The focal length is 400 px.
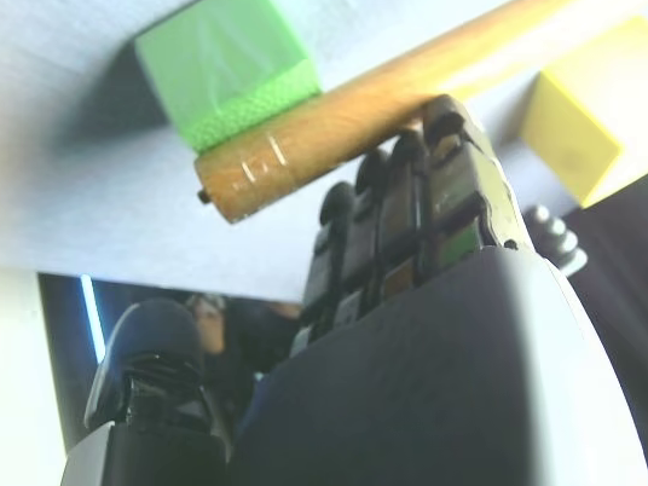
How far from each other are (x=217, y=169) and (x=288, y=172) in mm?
26

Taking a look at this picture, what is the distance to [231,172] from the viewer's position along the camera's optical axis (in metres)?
0.15

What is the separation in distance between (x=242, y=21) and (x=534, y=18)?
11.0 centimetres

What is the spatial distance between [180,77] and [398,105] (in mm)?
81

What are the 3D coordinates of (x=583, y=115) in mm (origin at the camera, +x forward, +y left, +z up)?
(336, -222, 109)

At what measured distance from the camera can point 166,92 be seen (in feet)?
0.49

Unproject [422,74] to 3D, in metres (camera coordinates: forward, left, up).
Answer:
(0.143, -0.035, 0.060)

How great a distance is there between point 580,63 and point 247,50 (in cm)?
33.7

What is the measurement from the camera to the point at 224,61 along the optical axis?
0.15 m

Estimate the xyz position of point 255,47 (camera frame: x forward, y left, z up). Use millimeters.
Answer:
(148, 25, 71)

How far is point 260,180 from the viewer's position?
0.486 ft

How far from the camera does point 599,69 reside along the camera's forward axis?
0.34 metres

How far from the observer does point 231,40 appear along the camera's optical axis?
15.2 cm

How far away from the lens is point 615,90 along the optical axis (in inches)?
12.98

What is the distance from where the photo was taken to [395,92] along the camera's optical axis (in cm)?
14.4

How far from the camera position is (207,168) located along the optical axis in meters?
0.15
